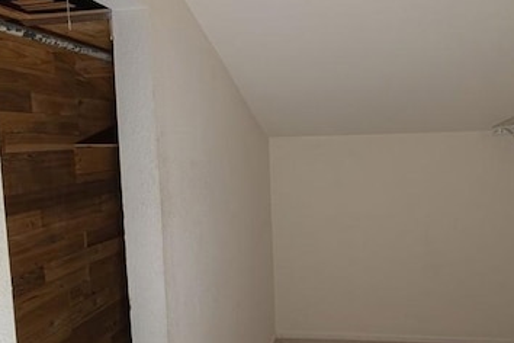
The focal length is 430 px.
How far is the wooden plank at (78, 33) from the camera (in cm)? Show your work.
Opposite edges: (38, 25), (111, 47)
Real size ≈ 32.9 cm
Apparent size = √((111 − 38)² + (47 − 25)²) = 76 px
Distance from the camera = focal length × real size / apparent size = 430 × 32.9 / 76 = 186.1 cm
